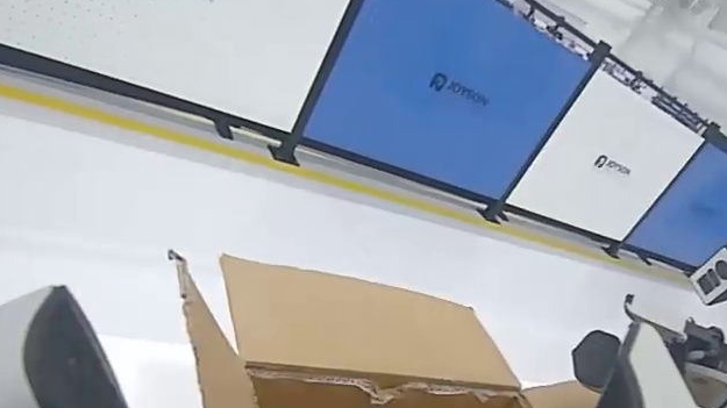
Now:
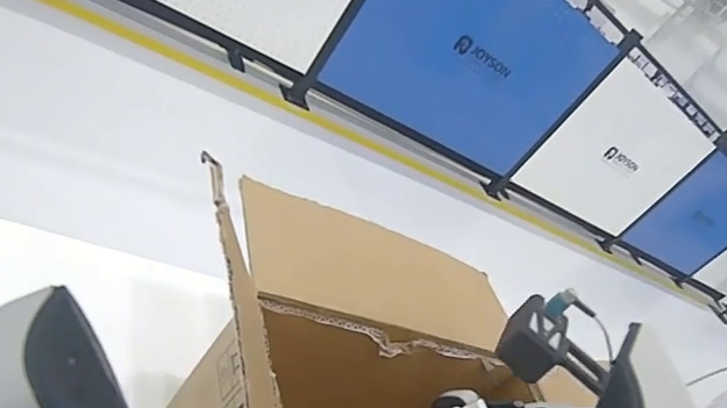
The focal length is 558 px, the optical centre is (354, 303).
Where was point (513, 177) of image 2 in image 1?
[508, 199]
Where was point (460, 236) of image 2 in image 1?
[464, 264]
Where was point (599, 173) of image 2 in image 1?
[593, 182]
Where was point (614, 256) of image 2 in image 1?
[622, 260]
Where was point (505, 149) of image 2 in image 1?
[496, 173]
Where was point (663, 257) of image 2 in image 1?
[671, 254]
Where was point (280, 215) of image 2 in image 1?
[261, 286]
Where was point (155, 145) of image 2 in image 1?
[155, 221]
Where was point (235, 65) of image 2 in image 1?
[223, 134]
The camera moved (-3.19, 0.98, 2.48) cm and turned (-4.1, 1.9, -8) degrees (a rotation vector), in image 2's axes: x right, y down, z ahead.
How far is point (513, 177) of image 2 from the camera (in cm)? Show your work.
Match in image 1: (508, 199)
Lens distortion: small
Without the rotation = (508, 199) rotated by (4.1, -1.9, 8) degrees = (506, 180)
Parallax in x = 506 − 513 = -7 px, too small to triangulate
Estimated depth ≈ 323.0 cm
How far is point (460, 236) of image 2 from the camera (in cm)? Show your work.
Match in image 1: (464, 264)
Lens distortion: small
Without the rotation = (464, 264) rotated by (4.1, -1.9, 8) degrees = (453, 239)
Parallax in x = 453 − 460 = -7 px, too small to triangulate
Estimated depth ≈ 265.7 cm
